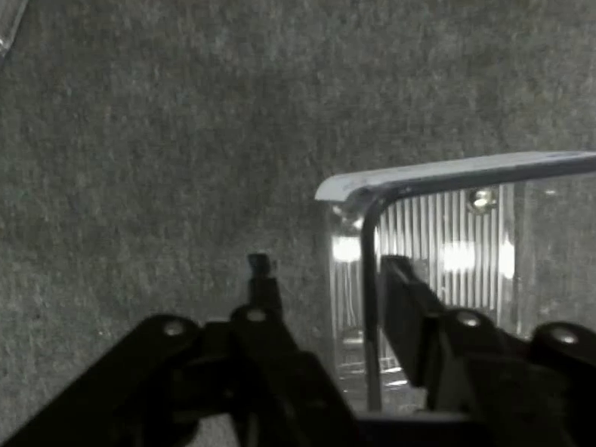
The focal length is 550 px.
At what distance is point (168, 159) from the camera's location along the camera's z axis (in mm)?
196

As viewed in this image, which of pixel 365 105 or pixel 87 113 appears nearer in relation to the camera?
pixel 87 113

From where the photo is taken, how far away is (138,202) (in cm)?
19.7

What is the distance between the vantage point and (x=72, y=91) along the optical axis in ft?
0.602

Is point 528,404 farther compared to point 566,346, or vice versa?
point 566,346

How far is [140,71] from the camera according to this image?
0.188m

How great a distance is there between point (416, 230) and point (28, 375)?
15.6 centimetres

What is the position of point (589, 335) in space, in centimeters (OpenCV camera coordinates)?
(6.3, 2.4, 12.8)

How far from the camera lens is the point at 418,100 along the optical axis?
0.214 m

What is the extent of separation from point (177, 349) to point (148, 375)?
0.010m

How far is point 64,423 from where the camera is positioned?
0.282 feet

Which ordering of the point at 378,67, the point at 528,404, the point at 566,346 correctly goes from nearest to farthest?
the point at 528,404
the point at 566,346
the point at 378,67

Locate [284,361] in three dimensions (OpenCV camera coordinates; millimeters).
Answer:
(-3, 25, 102)

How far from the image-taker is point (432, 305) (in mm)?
143

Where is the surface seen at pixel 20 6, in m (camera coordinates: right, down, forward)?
(-0.091, -0.071, 0.174)

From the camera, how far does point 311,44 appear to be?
7.89 inches

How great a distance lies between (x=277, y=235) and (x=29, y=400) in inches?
4.52

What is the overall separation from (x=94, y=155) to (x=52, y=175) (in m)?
0.017

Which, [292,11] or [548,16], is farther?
[548,16]

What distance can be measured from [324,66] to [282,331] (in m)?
0.116

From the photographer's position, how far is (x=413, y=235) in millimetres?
209

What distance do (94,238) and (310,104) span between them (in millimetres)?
93

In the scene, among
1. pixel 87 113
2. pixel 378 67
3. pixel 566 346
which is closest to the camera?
pixel 566 346
